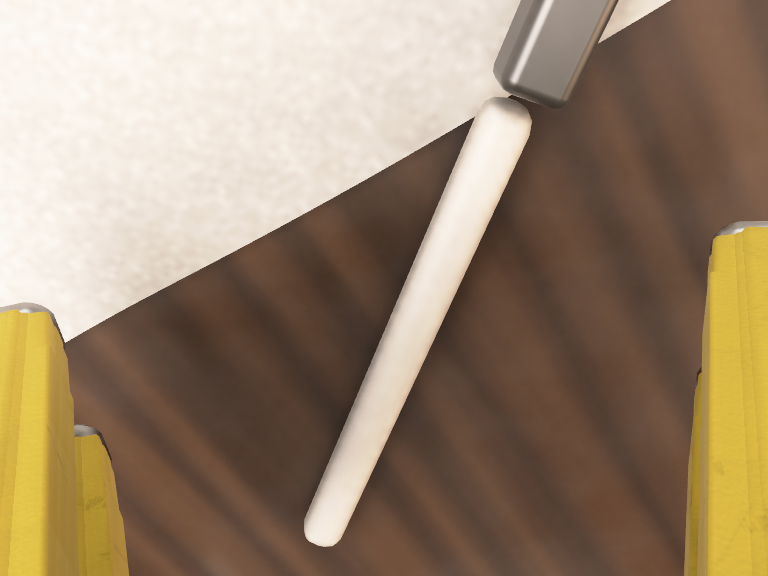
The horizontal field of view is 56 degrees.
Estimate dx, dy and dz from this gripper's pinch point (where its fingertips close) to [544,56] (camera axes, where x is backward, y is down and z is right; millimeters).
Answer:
(10, -57, 30)

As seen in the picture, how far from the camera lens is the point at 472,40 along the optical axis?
15.3cm

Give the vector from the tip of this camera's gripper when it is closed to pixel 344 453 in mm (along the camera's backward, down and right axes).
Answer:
(-49, 31, -11)

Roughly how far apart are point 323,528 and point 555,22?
14.8 cm

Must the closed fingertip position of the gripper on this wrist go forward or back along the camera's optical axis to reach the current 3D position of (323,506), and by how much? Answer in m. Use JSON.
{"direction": "forward", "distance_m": 0.059}

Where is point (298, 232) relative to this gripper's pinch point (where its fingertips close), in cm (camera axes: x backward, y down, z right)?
(-3.0, -2.7, -2.1)

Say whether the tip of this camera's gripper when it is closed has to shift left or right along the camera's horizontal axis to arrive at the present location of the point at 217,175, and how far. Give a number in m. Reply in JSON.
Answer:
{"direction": "left", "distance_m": 0.039}

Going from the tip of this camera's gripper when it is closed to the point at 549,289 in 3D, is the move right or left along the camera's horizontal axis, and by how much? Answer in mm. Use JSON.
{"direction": "right", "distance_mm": 42}

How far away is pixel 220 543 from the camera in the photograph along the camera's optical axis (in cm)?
22.8

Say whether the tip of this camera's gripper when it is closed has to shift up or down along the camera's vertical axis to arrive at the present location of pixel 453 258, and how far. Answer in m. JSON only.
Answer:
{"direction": "up", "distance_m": 0.020}

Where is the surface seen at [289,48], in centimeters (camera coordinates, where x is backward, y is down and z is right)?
(-15.4, -5.1, -2.0)

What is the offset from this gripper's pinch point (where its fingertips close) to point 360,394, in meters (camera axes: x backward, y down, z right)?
(-0.043, 0.014, -0.007)

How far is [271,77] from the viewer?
0.16 m

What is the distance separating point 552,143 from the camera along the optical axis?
166 millimetres

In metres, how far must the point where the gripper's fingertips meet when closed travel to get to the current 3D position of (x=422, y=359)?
0.04

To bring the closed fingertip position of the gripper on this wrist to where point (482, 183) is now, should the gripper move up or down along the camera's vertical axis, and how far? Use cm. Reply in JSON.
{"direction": "up", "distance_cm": 3.6}

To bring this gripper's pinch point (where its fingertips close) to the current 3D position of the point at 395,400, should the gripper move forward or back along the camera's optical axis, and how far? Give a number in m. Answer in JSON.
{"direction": "forward", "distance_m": 0.039}

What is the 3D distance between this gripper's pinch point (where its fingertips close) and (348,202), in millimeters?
44
